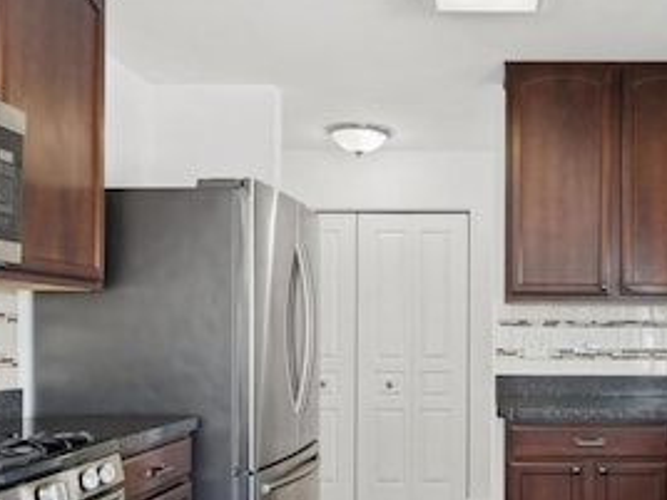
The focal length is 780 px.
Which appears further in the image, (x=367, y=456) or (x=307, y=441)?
(x=367, y=456)

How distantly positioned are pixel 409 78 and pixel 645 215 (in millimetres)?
1251

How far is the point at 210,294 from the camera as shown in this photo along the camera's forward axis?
2.95 m

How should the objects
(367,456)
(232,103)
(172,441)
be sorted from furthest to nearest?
(367,456) > (232,103) > (172,441)

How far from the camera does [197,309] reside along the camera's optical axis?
2954 mm

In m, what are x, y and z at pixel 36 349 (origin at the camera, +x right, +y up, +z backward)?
(-1.04, -0.37, -3.07)

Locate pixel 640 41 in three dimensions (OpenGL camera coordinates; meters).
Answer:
(1.24, 0.85, -3.08)

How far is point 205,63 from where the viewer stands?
3.65m

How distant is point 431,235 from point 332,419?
1370 mm

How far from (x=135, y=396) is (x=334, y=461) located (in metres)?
2.42

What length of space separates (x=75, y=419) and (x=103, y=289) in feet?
1.53

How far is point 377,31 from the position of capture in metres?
3.14

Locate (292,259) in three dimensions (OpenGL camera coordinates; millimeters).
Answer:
(-150, -46, -3313)

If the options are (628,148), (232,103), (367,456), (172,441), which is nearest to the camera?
(172,441)

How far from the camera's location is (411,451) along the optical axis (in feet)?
16.6

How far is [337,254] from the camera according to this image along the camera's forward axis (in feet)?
17.1

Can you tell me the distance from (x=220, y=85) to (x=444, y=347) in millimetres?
2145

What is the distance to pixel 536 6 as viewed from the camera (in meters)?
2.56

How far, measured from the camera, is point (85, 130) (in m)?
2.81

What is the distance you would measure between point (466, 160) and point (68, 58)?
115 inches

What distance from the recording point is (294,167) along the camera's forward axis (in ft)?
17.3

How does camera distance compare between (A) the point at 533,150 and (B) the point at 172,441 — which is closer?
(B) the point at 172,441

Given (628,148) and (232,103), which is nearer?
(628,148)
